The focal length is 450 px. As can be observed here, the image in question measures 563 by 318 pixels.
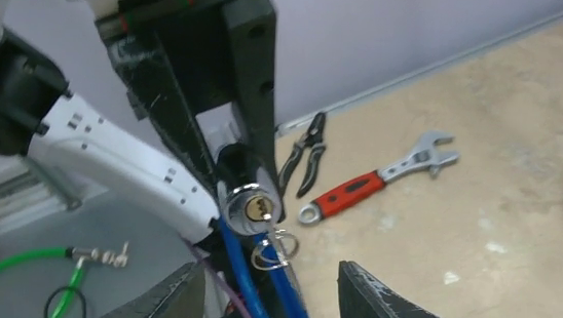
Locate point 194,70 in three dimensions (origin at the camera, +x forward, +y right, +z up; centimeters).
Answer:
(20.4, -3.9, 4.0)

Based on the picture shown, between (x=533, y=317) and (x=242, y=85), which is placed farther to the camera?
(x=533, y=317)

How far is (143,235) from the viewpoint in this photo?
26.67 inches

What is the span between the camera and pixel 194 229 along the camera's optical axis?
0.477m

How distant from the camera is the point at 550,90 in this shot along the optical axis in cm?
69.1

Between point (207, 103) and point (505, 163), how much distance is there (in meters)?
0.534

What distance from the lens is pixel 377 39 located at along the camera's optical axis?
30.55 inches

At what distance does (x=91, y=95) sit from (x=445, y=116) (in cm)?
53.9

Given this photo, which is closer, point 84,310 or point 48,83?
point 48,83

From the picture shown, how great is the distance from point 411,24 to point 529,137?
274 mm

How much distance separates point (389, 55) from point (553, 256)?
432 millimetres

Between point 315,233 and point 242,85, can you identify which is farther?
point 315,233

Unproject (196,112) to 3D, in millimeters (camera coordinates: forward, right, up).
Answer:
(220, -41, 22)

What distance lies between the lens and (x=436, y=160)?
0.636m

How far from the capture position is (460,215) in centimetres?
58.5

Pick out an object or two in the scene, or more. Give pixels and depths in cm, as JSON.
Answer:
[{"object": "red-handled wrench", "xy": [373, 181], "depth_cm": 63.6}]

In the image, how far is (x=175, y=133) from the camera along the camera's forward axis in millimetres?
211

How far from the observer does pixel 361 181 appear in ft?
2.103
